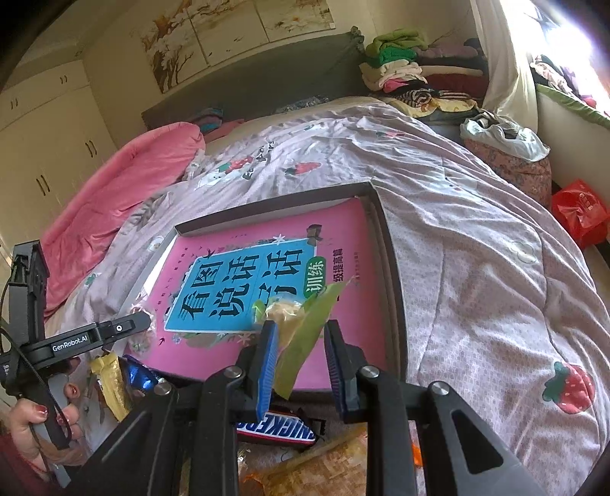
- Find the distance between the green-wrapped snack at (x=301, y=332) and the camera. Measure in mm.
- Around 120 mm
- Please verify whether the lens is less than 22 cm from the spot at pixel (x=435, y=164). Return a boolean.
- False
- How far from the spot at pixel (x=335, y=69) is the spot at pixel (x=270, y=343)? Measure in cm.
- Around 206.0 cm
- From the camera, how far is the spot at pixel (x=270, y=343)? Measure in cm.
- Around 10.0 cm
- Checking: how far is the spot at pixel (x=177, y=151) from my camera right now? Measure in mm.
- Around 767 mm
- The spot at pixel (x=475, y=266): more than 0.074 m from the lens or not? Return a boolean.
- True
